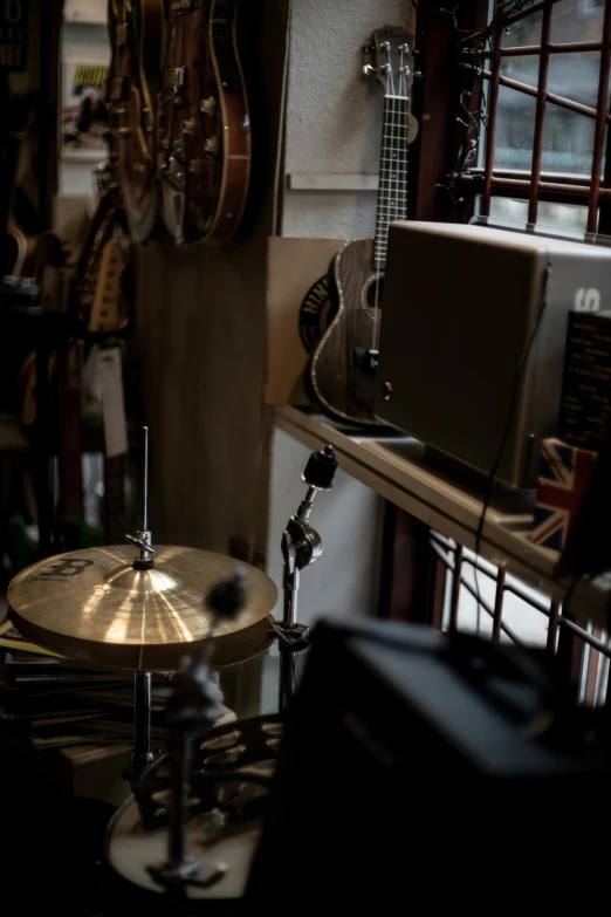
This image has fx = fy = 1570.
max dimension of the guitar string at pixel (383, 203): 1.6 ft
lens-to-guitar string at pixel (383, 203) distance: 8.4 ft
